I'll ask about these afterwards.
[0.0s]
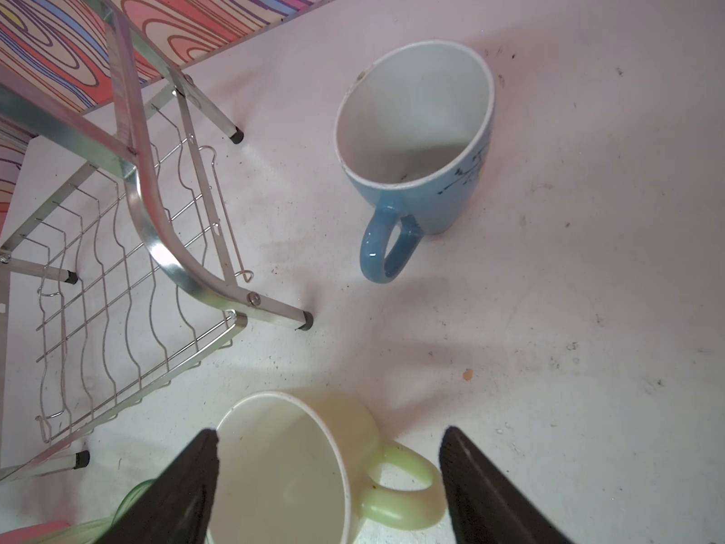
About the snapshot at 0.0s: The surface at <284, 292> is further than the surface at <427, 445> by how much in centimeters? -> Approximately 6.1 cm.
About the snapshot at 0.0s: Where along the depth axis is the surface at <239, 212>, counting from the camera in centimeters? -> Approximately 31.9 cm.
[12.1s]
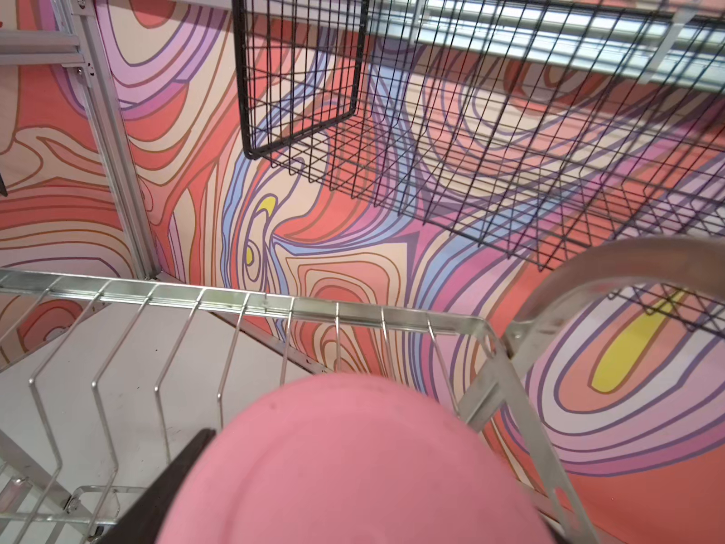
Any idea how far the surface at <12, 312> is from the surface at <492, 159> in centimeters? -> Approximately 71.1 cm.
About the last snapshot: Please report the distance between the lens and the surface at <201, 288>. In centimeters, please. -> Approximately 14.6 cm.
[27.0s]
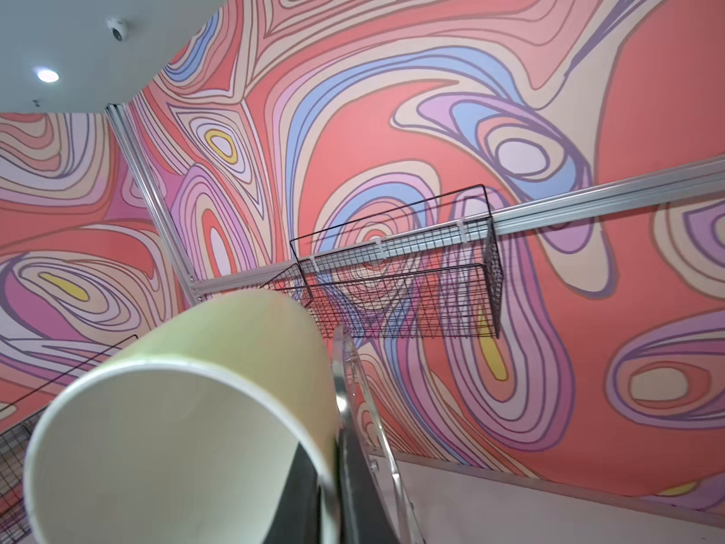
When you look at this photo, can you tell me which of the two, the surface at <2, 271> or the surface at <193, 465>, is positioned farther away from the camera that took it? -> The surface at <2, 271>.
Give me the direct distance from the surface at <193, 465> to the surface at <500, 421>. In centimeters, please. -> Approximately 61.3 cm.
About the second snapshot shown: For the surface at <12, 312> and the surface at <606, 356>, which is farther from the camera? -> The surface at <12, 312>.
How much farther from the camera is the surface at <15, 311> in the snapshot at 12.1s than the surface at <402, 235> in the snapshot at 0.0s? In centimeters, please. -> 19.6 cm.
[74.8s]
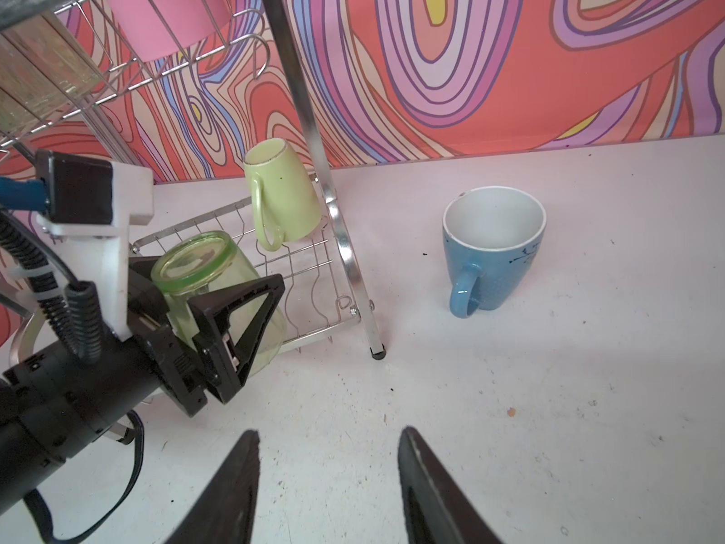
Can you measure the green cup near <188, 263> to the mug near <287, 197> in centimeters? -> Approximately 18.2 cm.
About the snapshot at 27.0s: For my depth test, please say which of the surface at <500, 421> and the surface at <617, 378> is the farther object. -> The surface at <500, 421>.
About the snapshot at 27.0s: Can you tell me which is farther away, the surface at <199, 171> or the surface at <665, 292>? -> The surface at <199, 171>.
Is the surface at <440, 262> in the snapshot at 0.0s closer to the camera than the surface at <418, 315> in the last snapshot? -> Yes.
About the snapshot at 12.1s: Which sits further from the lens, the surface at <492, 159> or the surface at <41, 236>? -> The surface at <41, 236>.
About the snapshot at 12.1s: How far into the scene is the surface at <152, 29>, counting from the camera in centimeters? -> Approximately 36.2 cm.
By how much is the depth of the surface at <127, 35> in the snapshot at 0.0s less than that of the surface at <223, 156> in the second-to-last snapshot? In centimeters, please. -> 46.3 cm.
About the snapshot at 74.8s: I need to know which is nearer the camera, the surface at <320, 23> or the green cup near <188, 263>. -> The green cup near <188, 263>.
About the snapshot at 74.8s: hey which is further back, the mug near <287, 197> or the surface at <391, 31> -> The surface at <391, 31>.
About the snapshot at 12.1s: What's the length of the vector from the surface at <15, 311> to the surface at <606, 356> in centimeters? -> Approximately 81.3 cm.
